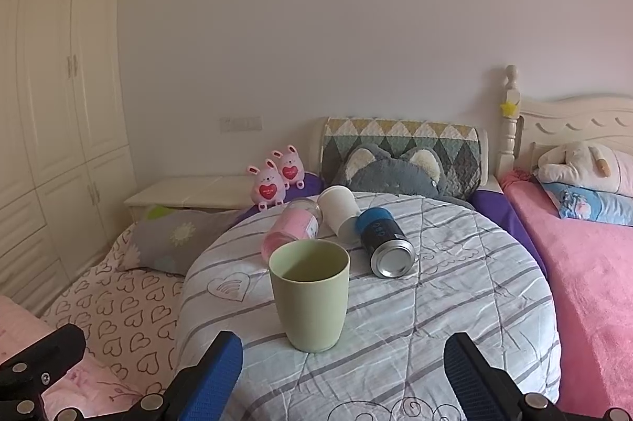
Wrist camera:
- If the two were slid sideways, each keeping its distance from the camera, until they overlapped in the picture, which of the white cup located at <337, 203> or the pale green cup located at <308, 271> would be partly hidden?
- the white cup
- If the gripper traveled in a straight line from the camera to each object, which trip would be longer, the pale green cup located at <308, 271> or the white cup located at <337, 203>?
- the white cup
